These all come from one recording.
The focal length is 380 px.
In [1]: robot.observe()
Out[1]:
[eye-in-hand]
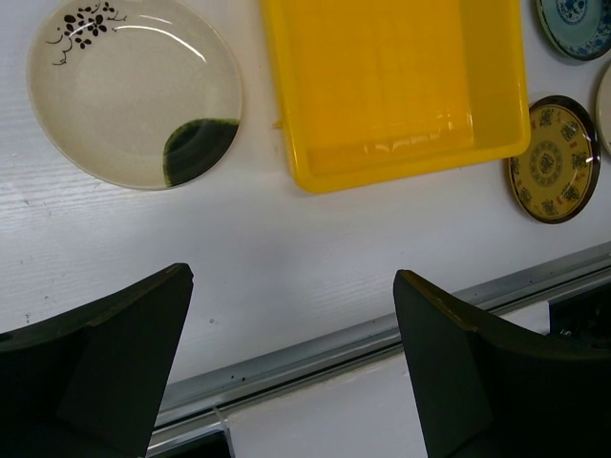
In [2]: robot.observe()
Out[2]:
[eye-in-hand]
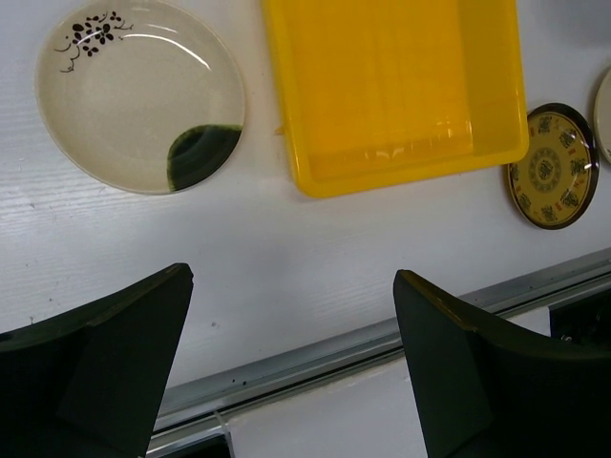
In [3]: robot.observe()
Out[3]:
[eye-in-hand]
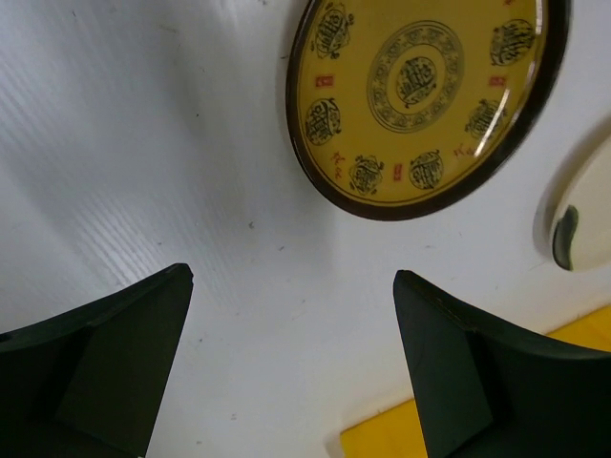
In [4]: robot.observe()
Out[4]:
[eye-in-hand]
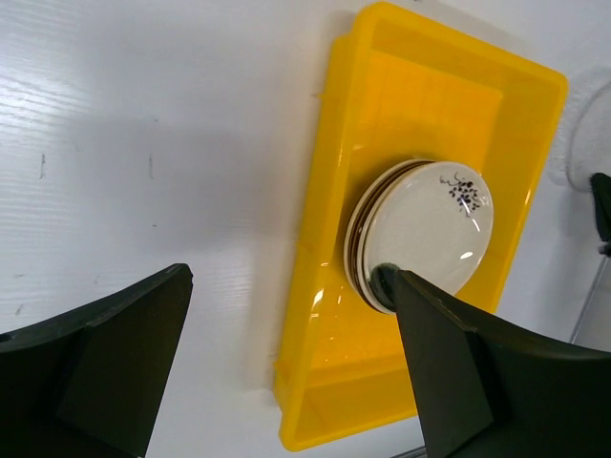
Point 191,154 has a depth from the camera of 274 millimeters.
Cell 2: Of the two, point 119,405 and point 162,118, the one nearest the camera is point 119,405.
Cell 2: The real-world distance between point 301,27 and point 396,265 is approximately 251 millimeters.
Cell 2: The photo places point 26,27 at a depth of 272 millimeters.
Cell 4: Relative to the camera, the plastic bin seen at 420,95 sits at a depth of 349 millimeters.
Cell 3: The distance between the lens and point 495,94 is 207 millimeters.
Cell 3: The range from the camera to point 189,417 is 295 millimeters.
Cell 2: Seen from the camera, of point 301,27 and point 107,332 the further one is point 301,27.
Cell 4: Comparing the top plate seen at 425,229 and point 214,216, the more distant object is the top plate seen at 425,229.
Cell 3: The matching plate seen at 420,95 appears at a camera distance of 195 millimeters.
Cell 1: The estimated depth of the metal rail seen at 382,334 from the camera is 400 millimeters.
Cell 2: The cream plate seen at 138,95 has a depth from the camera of 301 millimeters.
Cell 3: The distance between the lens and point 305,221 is 222 millimeters.
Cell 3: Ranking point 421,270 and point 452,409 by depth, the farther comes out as point 421,270.
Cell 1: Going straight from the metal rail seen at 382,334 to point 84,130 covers 334 millimeters.
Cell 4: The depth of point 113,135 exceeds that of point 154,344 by 132 millimeters.
